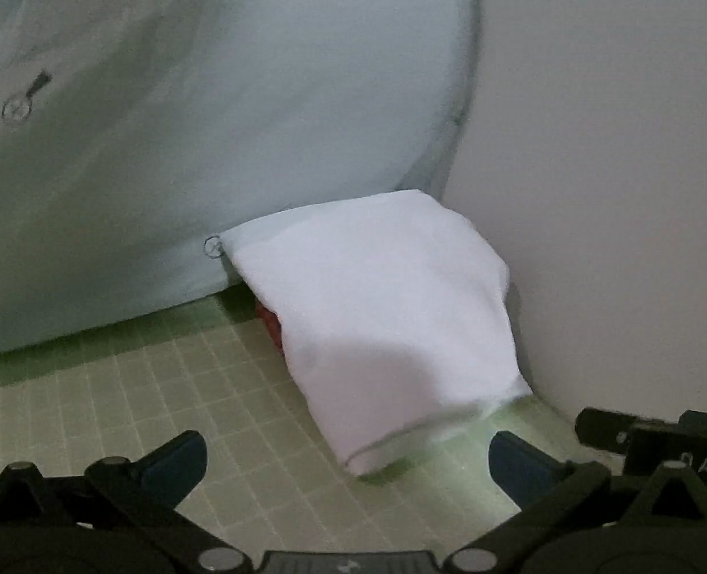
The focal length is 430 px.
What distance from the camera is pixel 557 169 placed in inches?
15.22

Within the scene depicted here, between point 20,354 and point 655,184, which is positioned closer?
point 655,184

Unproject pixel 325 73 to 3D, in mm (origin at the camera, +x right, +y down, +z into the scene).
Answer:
(-28, -226, 414)

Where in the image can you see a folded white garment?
(382, 328)

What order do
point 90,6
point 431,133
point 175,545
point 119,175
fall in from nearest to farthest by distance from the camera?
point 175,545 < point 90,6 < point 119,175 < point 431,133

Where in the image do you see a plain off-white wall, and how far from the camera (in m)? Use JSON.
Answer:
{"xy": [636, 175], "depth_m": 0.319}

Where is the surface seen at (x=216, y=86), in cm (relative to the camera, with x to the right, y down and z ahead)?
(-13.2, -19.9, 37.5)

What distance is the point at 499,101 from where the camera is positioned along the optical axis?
423 mm

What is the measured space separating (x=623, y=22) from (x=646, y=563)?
424 millimetres

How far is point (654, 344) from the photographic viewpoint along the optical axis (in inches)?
12.97

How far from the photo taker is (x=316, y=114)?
1.427 ft

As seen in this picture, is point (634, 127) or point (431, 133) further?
point (431, 133)

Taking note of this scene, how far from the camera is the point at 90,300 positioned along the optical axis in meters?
0.41

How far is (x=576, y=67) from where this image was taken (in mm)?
337

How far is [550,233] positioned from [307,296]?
25.4 centimetres

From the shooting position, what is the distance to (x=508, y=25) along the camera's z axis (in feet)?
1.26

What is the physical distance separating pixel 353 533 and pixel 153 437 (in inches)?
7.42

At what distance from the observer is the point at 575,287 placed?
1.285 ft

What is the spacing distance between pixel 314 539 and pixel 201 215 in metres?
0.33

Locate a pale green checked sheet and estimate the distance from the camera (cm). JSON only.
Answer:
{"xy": [129, 410], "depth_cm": 35.1}

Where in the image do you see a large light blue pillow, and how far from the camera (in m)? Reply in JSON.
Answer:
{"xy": [163, 115], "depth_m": 0.363}
